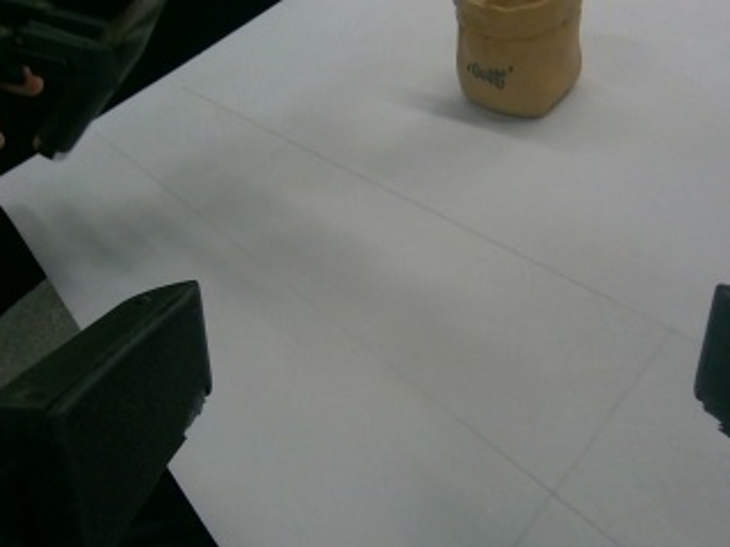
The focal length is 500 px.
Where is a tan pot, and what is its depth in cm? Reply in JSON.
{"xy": [518, 49], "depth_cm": 30.0}
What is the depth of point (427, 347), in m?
0.251
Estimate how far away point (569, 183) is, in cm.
29.4
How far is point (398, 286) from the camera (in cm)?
28.0
